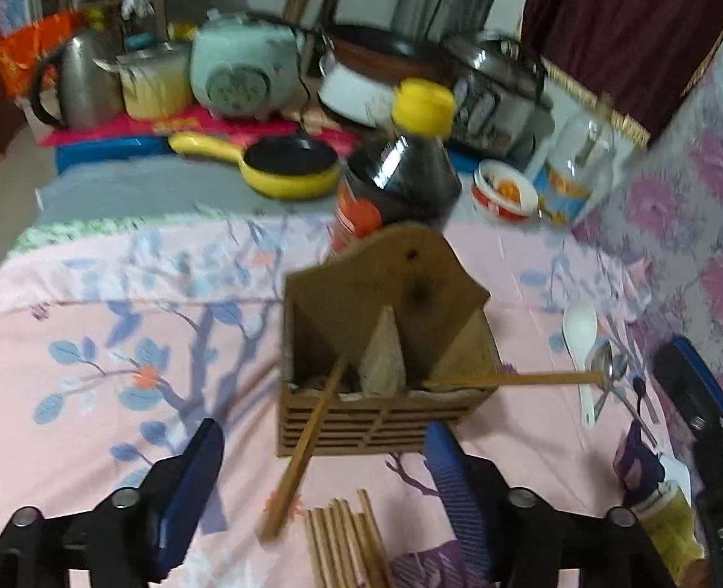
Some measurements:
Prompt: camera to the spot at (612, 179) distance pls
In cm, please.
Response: roughly 60.2 centimeters

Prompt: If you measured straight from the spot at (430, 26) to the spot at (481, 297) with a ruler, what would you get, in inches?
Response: roughly 80.7 inches

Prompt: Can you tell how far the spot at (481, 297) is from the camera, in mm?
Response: roughly 254 millimeters

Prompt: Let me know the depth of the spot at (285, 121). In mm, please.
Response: roughly 682 millimeters

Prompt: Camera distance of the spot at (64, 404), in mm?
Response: roughly 253 millimeters

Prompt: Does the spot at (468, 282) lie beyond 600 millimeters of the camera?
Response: no

